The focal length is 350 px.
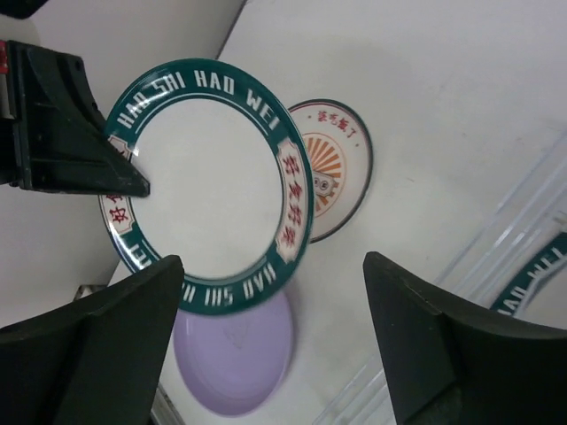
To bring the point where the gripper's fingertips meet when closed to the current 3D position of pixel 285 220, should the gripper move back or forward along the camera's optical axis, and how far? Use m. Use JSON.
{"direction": "forward", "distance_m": 0.068}

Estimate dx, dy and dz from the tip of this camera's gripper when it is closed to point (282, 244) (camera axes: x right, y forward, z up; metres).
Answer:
(0.003, 0.071, 0.001)

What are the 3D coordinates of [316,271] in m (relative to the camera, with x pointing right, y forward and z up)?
(0.036, 0.397, -0.064)

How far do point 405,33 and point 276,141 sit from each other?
10.64 inches

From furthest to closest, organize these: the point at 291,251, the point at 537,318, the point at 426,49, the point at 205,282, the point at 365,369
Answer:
the point at 426,49 → the point at 365,369 → the point at 537,318 → the point at 205,282 → the point at 291,251

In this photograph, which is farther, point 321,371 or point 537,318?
point 321,371

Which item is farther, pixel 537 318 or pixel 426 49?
pixel 426 49

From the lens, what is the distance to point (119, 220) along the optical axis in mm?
278

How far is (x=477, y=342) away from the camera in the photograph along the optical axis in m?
0.062

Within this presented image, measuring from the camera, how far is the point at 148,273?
0.387 ft

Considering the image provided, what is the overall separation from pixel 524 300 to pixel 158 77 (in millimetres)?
323

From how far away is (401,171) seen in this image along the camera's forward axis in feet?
1.181

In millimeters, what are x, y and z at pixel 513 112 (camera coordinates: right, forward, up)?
(204, 309, 92)

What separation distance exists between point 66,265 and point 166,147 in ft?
1.782

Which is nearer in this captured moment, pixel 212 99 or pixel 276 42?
pixel 212 99

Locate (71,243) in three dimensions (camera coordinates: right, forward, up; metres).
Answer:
(-0.399, 0.648, -0.054)

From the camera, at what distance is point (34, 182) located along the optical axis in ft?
0.816

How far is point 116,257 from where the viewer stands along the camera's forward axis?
731 millimetres

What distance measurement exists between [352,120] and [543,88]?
0.576 feet

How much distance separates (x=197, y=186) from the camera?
9.88 inches

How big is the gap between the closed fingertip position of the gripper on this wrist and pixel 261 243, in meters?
0.080

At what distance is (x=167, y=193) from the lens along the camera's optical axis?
26.3cm

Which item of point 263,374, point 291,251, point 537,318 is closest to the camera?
point 291,251

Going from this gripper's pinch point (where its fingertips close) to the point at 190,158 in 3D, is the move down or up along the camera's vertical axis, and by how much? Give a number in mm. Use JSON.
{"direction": "up", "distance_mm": 60}

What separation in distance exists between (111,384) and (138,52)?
1.996 ft

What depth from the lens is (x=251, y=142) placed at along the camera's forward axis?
22.5cm

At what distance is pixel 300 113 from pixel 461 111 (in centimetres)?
18.7
